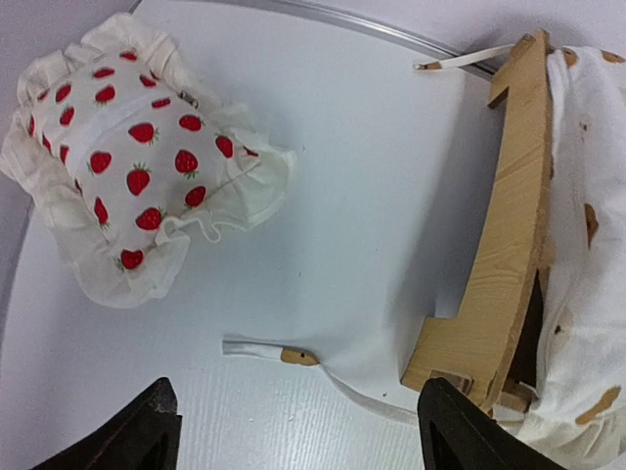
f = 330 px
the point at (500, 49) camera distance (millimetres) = 324
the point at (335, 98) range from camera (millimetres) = 311
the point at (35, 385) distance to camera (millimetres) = 202
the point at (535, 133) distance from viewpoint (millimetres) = 219
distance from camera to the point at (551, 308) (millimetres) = 175
